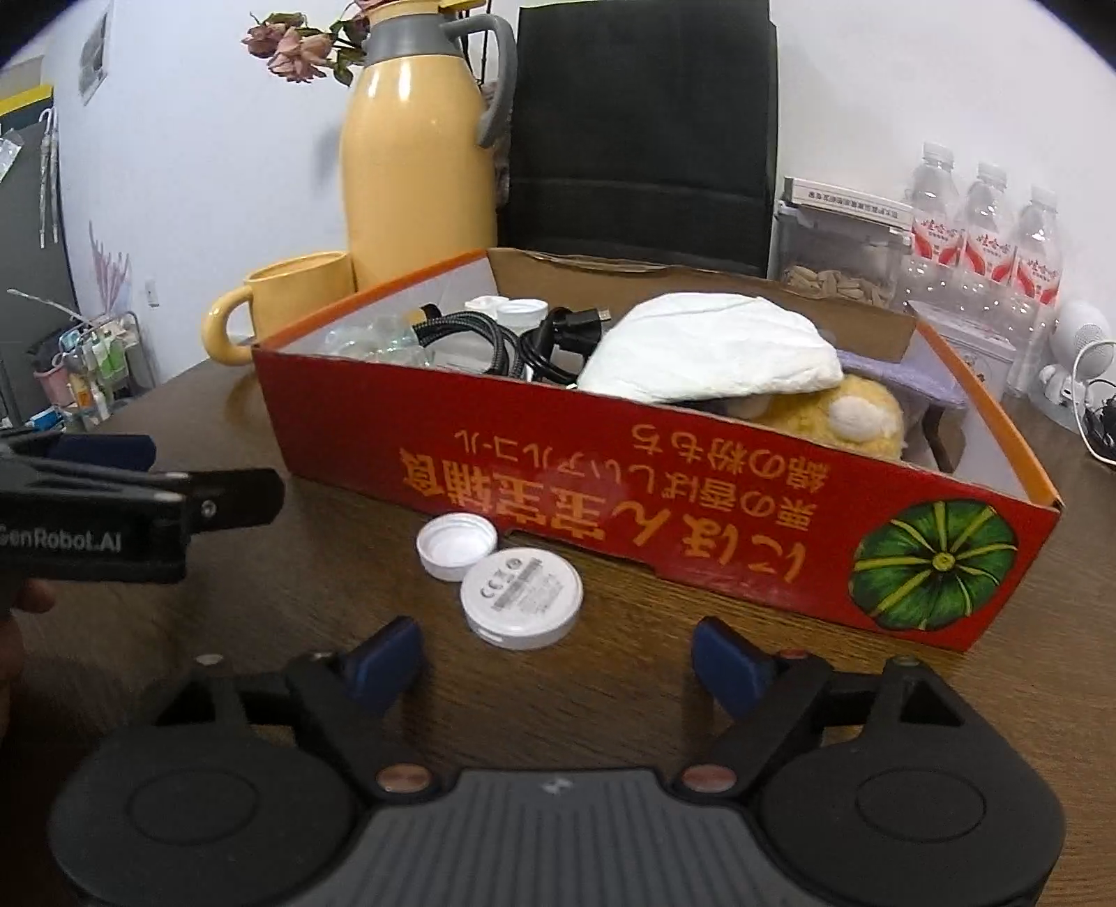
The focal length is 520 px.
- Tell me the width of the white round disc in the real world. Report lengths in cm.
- 4.1 centimetres
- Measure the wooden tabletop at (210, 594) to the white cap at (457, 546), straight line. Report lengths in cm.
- 10.8 centimetres
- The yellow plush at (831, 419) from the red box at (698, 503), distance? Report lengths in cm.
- 8.3 centimetres
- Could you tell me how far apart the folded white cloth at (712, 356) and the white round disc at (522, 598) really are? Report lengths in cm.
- 11.8 centimetres
